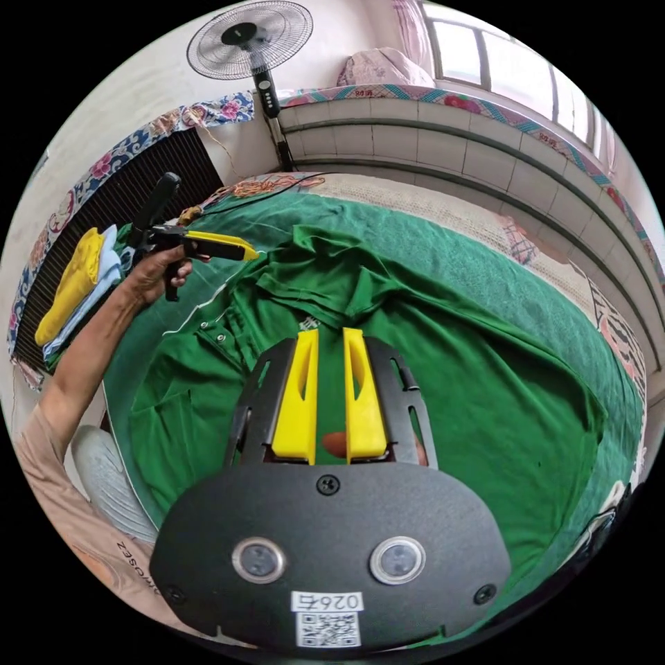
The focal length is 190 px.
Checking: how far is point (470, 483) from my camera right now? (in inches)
7.0 in
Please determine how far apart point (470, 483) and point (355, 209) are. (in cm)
63.9 cm
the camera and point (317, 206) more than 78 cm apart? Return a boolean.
false
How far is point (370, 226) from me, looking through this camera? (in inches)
17.1 in
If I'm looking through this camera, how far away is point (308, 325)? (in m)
0.322 m
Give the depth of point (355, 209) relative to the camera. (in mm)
477 mm
